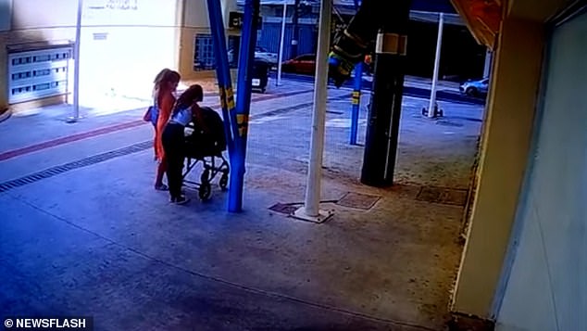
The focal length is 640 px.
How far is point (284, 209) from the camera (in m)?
6.551
